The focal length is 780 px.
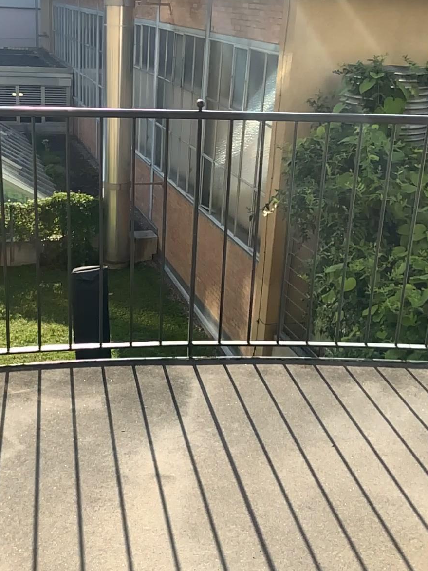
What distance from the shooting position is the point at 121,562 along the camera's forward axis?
207 cm

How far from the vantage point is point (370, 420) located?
2888mm

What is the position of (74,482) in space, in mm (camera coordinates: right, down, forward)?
(-434, 614, 2403)

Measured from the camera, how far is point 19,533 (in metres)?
2.15

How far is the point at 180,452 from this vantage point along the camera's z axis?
2605mm

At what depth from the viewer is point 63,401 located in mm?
2879

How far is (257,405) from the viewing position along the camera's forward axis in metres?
2.96

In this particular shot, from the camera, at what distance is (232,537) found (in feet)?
7.26

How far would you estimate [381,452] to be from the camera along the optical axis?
2672 millimetres

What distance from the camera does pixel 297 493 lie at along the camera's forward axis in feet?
7.97
